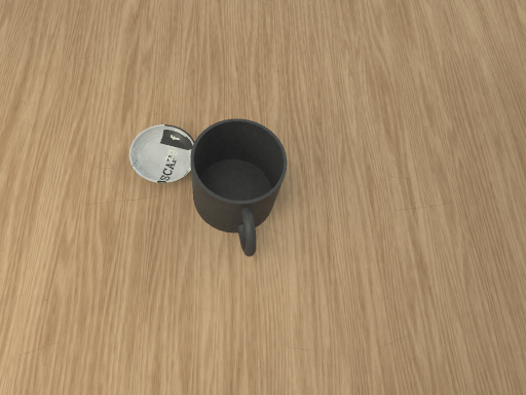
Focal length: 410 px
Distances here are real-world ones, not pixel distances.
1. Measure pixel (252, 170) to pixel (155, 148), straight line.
108 mm
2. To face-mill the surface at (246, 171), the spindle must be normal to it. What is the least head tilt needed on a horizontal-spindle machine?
90 deg
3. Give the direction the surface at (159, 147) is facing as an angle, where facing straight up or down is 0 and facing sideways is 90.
0 deg
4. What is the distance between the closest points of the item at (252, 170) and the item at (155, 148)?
7 mm
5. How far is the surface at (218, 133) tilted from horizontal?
90 deg
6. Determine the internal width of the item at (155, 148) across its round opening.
67 mm
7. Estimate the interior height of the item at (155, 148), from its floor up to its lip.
8 mm
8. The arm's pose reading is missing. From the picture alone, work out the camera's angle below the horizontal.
65 deg
